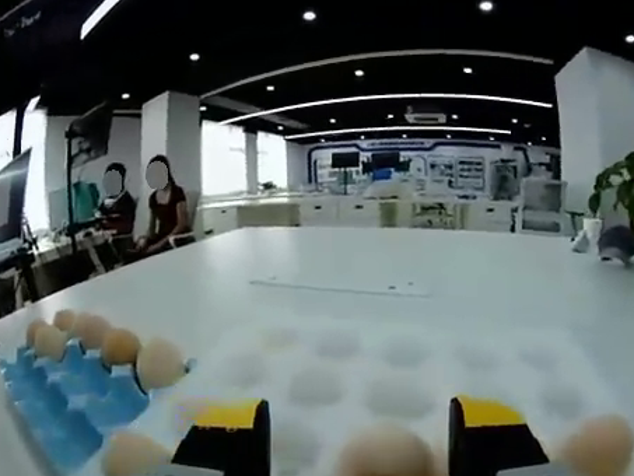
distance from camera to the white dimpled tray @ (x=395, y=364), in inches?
around 7.5 inches
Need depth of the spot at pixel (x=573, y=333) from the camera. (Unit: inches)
around 9.0 inches
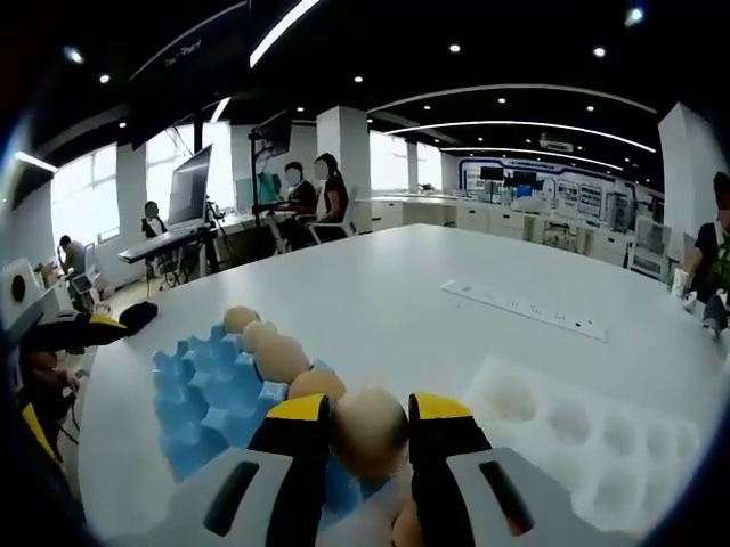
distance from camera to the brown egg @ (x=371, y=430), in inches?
around 3.3 inches
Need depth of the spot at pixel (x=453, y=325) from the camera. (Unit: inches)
around 11.8 inches
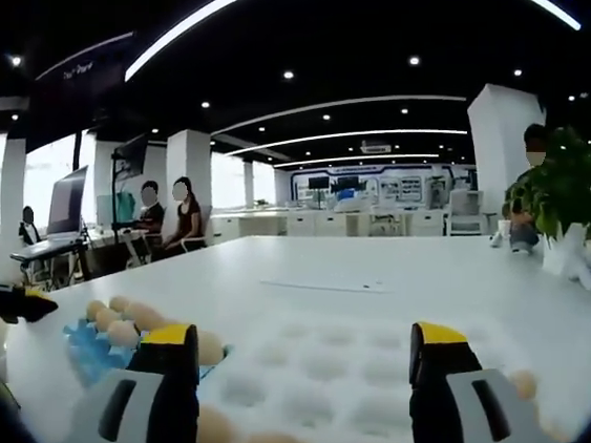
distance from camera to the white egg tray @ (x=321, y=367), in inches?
around 6.6 inches
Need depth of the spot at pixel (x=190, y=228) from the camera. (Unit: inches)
around 87.7 inches
